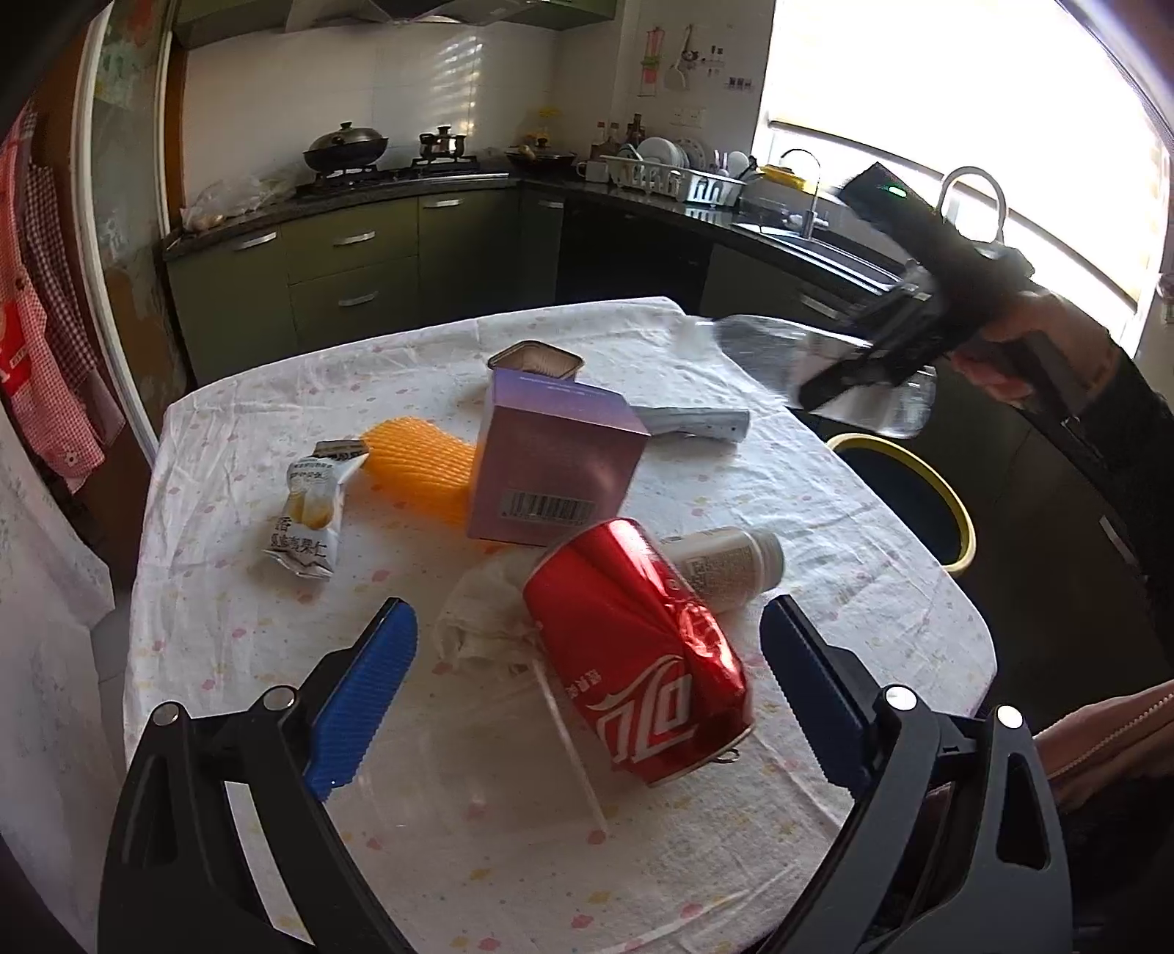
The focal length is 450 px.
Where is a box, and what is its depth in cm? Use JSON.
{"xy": [560, 448], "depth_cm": 21.0}
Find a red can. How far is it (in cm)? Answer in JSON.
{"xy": [637, 650], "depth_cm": 16.5}
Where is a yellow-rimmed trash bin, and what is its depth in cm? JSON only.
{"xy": [915, 492], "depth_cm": 48.9}
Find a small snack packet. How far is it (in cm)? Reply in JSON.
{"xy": [303, 541], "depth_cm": 22.6}
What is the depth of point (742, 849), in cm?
14.8
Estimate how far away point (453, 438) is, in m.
0.311
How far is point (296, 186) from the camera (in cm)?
119.4
